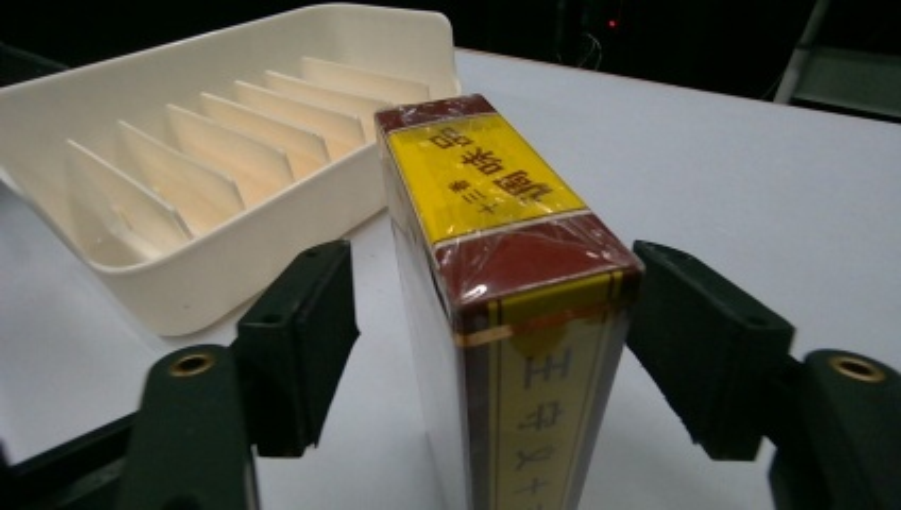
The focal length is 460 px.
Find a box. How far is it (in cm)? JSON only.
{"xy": [500, 264], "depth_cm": 5.4}
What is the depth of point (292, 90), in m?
0.304
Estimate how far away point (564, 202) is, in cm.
6.2
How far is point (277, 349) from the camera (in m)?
0.068
